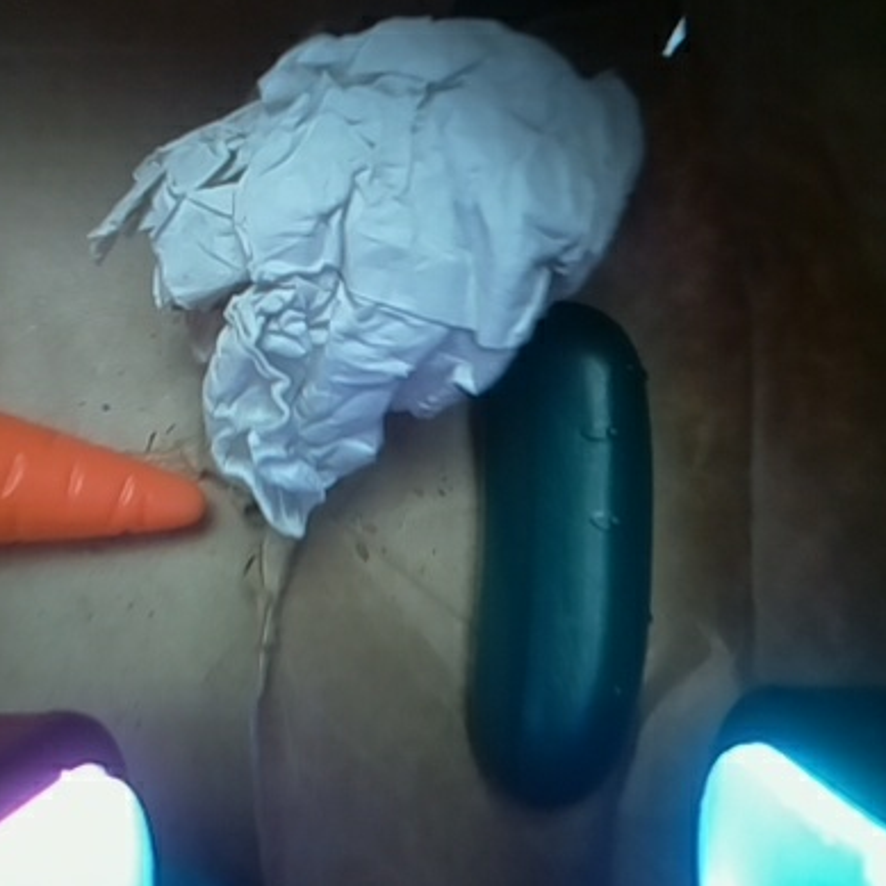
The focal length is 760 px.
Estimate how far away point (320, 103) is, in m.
0.07
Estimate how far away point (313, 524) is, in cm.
11.2
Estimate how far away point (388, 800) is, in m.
0.11
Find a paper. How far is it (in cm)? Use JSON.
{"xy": [424, 181], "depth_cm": 6.8}
